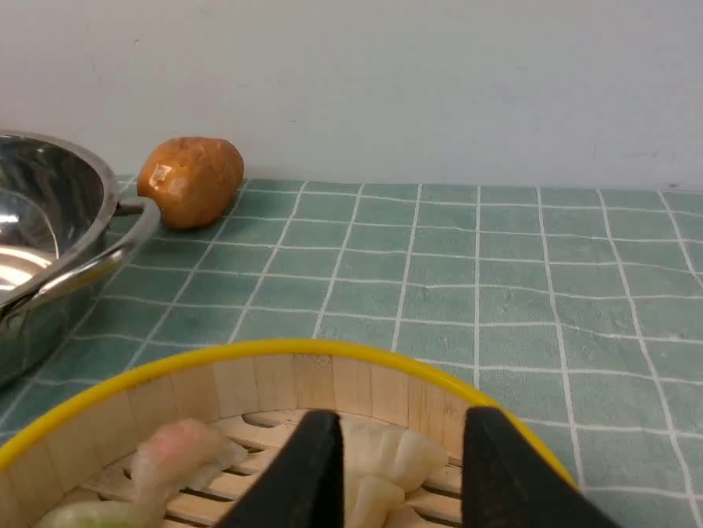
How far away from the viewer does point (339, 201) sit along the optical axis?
1.899ft

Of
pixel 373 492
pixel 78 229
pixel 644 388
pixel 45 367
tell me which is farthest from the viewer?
pixel 78 229

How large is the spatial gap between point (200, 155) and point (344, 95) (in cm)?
12.9

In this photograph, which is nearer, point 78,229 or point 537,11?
point 78,229

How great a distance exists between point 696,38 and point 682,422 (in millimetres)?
296

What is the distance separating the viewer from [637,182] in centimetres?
57.2

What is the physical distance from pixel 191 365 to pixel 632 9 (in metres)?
0.395

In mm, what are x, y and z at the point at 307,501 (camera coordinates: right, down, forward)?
(-5, 29, 85)

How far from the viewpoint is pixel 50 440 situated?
0.280 metres

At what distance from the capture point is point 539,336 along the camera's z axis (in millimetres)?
413

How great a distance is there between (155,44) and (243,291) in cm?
23.2

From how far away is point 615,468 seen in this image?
0.325 m

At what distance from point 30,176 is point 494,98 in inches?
13.44

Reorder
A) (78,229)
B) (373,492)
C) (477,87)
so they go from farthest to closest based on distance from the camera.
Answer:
(477,87)
(78,229)
(373,492)

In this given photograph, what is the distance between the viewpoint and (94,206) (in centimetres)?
44.1

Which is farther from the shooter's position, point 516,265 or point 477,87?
point 477,87

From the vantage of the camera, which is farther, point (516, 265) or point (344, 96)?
point (344, 96)

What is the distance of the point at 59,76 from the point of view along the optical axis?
1.974 ft

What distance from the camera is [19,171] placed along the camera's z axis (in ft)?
1.628

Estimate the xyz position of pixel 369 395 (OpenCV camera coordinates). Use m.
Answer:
(0.008, 0.060, 0.320)

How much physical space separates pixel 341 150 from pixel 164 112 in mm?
152

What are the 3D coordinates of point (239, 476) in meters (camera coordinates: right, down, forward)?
(-0.048, 0.091, 0.303)

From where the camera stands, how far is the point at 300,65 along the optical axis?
0.561m
